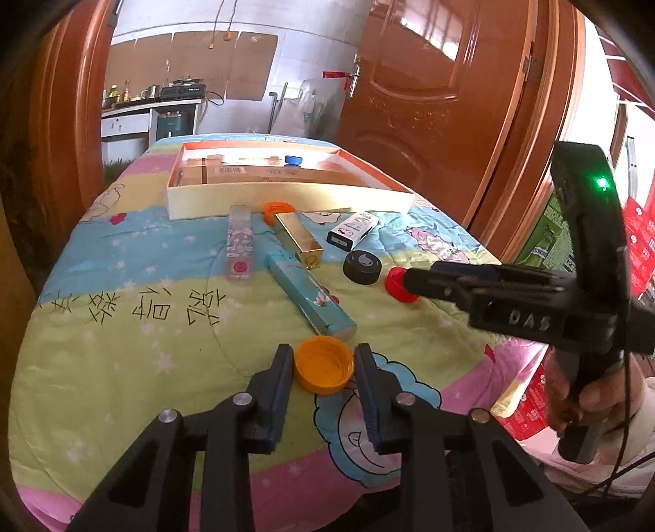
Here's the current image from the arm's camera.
Which lies at a shorter distance from the camera: the long turquoise cardboard box at 309,293 or the shiny gold box at 298,240? -> The long turquoise cardboard box.
Tell me how far into the scene pixel 396,76 sits, measured from the camera. -> Approximately 68.1 cm.
Which object has the greater depth, pixel 516,301 or the round orange plastic cap at 324,365? -> The round orange plastic cap at 324,365.
